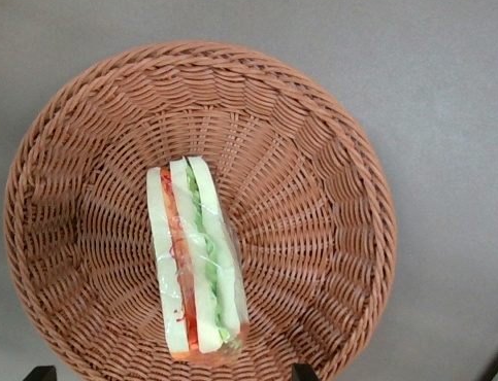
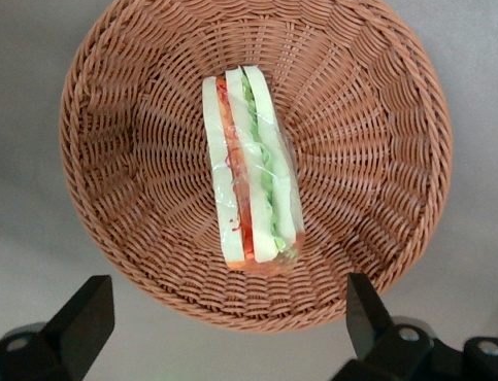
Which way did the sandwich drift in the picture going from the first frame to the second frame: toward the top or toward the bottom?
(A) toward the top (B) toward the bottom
A
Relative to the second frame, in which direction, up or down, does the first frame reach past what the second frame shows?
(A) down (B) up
B
